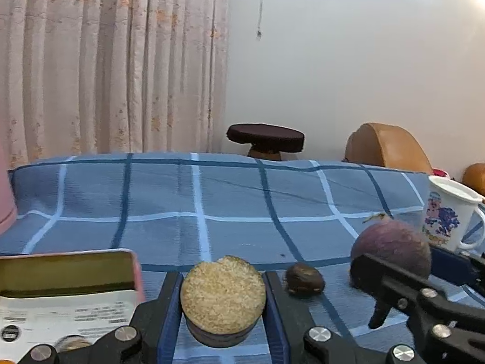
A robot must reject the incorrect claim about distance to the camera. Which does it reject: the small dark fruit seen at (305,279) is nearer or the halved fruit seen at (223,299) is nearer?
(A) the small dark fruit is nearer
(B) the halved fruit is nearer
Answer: (A)
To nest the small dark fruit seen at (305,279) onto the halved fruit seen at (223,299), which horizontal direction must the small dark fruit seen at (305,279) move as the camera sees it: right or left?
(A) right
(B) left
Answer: (B)
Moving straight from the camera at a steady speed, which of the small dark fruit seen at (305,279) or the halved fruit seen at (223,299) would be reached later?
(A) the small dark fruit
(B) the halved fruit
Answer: (A)
